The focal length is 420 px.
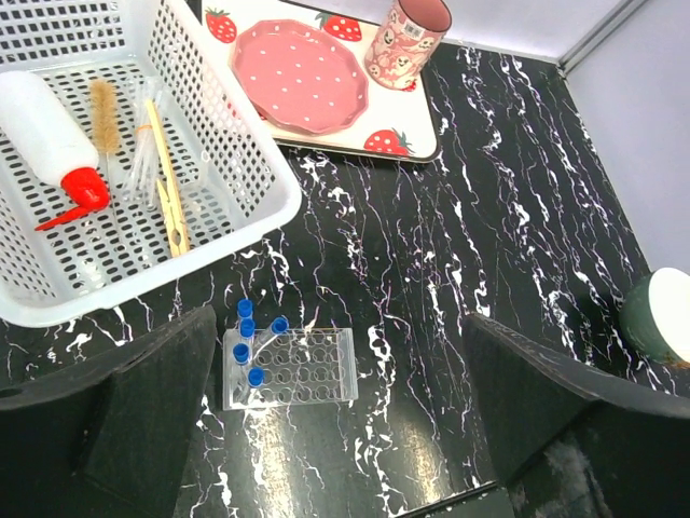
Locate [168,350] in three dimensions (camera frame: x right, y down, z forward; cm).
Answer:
(-4.5, 2.2, 10.6)

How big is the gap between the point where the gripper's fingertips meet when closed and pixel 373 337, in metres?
0.361

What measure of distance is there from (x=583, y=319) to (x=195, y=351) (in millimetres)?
660

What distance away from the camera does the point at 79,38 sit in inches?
18.39

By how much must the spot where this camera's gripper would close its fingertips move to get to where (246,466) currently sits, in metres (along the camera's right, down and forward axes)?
(-0.095, 0.178, 0.255)

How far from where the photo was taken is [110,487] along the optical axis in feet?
0.265

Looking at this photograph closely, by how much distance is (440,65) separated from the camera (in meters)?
0.740

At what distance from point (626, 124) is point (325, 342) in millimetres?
776

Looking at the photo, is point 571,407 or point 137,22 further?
point 137,22

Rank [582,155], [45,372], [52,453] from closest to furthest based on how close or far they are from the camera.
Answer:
[52,453] < [45,372] < [582,155]

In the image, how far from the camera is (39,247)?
39.9 cm

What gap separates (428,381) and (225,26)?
0.547m

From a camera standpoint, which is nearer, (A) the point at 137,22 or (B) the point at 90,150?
(B) the point at 90,150

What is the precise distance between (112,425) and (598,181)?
35.24 inches

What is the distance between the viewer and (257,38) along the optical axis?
586 millimetres

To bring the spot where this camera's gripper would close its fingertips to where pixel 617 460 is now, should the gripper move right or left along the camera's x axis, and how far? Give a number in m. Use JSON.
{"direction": "right", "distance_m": 0.045}

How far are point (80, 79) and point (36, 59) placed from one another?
4.2 centimetres

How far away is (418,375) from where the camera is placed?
505 mm

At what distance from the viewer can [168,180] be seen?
1.441ft

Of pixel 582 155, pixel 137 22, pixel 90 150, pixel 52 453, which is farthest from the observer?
pixel 582 155

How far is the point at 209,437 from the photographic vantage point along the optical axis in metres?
0.401

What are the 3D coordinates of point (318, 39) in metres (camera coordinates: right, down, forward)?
(-0.042, -0.335, 0.626)

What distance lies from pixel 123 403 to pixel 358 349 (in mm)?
415

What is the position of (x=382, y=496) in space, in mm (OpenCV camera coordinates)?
(38, 246, 439)

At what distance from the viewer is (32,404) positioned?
0.199 ft

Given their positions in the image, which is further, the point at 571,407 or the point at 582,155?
the point at 582,155

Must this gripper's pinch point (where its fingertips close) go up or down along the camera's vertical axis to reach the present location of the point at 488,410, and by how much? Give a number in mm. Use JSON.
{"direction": "down", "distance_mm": 24}
